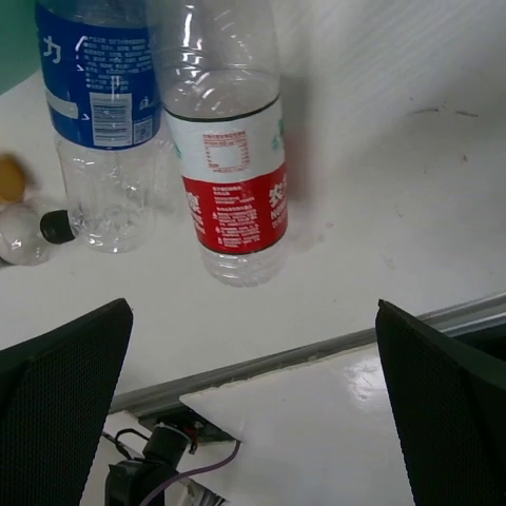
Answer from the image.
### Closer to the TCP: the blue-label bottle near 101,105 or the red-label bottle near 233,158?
The red-label bottle

